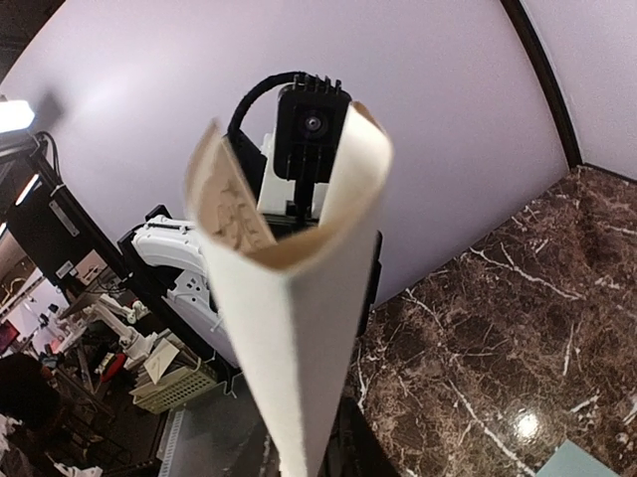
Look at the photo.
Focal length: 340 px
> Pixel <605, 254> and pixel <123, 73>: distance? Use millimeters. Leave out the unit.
917
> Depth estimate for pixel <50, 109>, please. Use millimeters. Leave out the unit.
542
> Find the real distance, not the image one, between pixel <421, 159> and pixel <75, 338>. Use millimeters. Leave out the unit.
3548
